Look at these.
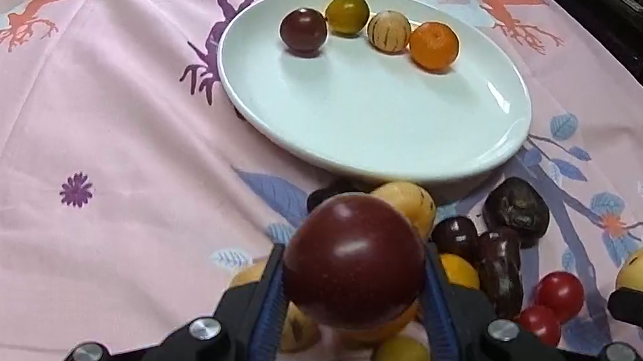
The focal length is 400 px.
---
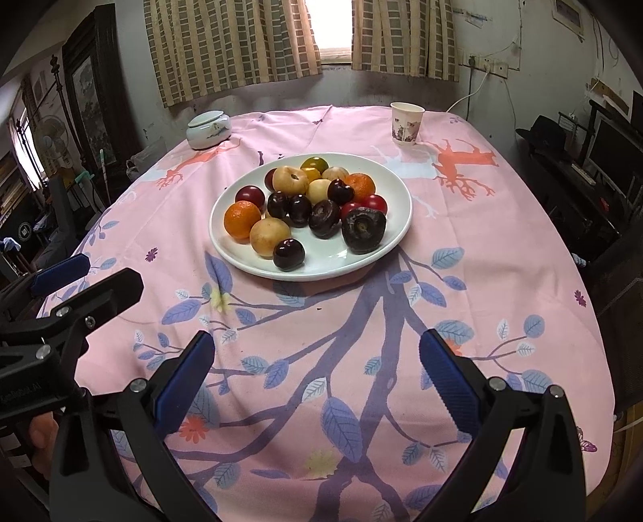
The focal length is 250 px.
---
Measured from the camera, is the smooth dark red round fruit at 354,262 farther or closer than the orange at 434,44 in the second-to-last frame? Closer.
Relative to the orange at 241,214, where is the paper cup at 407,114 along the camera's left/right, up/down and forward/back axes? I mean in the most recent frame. Right 261 millimeters, then up 233 millimeters, then forward 127 millimeters.
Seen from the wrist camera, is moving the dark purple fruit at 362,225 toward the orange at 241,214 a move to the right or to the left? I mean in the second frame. Left.
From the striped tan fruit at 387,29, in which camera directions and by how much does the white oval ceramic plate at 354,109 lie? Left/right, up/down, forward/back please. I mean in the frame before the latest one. Left 30 millimeters, then down 77 millimeters, then back 42 millimeters.
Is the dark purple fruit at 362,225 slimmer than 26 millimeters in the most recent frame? Nope.
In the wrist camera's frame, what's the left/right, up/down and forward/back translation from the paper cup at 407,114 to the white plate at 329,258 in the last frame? Left 162 millimeters, then down 284 millimeters, then back 134 millimeters.
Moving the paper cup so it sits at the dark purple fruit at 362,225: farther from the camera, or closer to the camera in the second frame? Closer.
